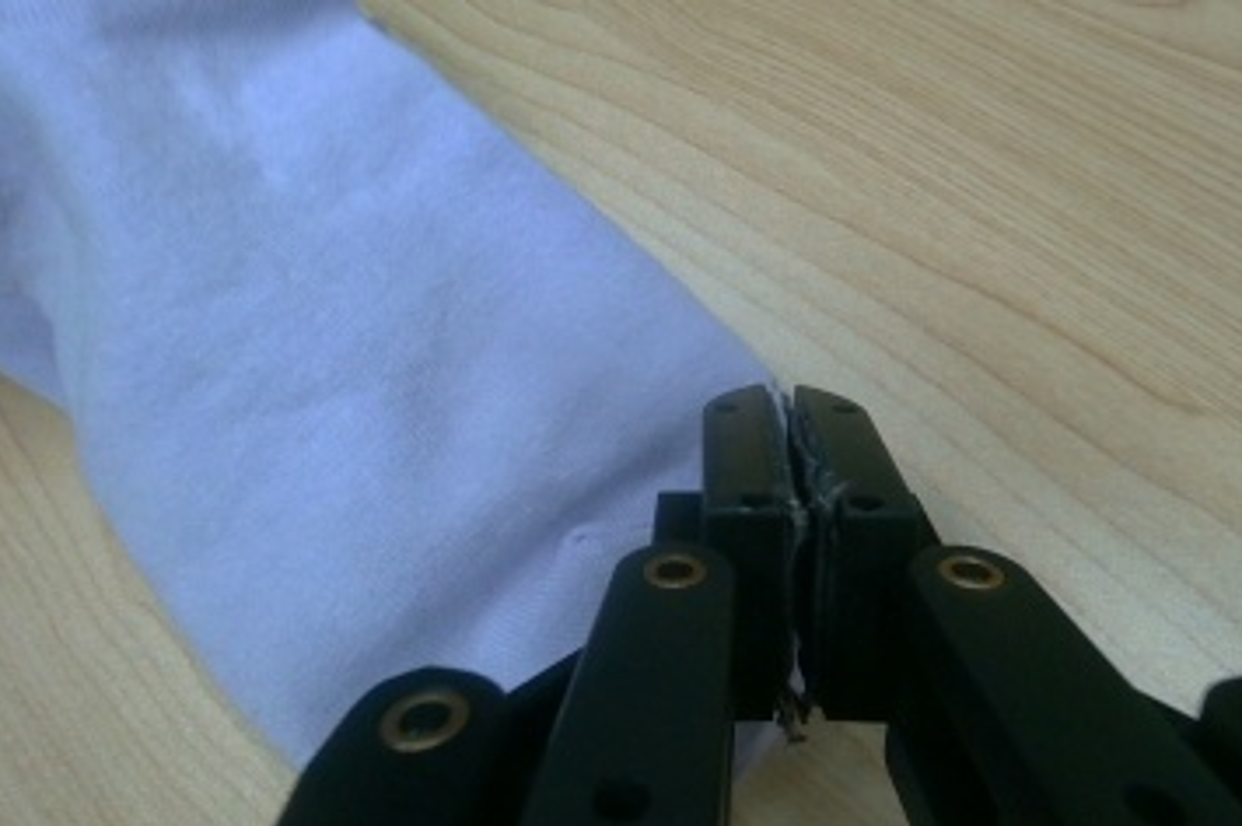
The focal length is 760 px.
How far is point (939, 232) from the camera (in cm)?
14.8
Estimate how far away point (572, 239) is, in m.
0.14
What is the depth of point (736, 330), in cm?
13.8
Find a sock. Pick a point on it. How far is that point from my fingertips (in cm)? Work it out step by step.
Where the fingertips would meet: pixel (761, 478), depth ≈ 11.2 cm
Sock: pixel (313, 369), depth ≈ 12.3 cm
Forward = object depth − fingertip depth = 12.3 − 11.2 = 1.1 cm
Right of the fingertips ≈ -7.2 cm
Down from the fingertips ≈ -1.7 cm
Total distance = √(forward² + right² + down²) = √(1.1² + (-7.2)² + (-1.7)²) = 7.5 cm
